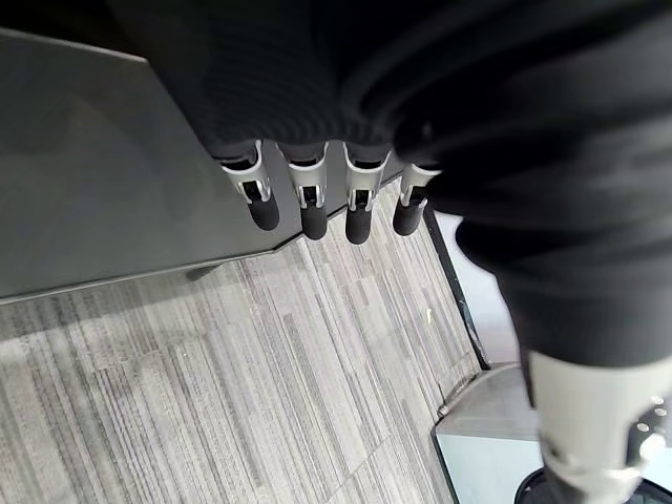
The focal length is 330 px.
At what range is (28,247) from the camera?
23.7cm

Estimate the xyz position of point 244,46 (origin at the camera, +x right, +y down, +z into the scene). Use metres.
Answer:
(-0.018, -0.042, 0.062)

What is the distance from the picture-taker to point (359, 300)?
1029mm

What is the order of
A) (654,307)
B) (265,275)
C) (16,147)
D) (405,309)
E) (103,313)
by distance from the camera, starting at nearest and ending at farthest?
(654,307), (16,147), (103,313), (265,275), (405,309)

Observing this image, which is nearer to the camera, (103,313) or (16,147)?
(16,147)

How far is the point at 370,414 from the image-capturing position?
904mm

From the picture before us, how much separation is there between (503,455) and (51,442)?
989 mm

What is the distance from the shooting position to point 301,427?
0.752 meters

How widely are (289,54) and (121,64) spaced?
100 mm

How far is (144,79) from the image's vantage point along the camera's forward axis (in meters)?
0.132

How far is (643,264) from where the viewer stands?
0.055 metres

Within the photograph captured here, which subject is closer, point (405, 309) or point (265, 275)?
point (265, 275)

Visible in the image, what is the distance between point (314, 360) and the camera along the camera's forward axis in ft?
2.746

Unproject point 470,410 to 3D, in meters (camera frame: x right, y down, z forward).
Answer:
(0.420, 0.454, 1.072)

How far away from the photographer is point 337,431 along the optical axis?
81.6 cm

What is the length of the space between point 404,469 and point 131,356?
764 millimetres

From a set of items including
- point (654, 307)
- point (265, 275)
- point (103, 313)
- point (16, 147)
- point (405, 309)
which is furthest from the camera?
point (405, 309)

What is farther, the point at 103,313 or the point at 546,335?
the point at 103,313

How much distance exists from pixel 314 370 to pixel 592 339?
81.0 centimetres

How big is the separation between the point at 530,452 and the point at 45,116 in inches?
42.69

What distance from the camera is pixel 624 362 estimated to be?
0.204ft

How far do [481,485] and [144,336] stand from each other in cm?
96.8

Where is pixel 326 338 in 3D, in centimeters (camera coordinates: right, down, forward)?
(-4.3, 18.5, 88.9)
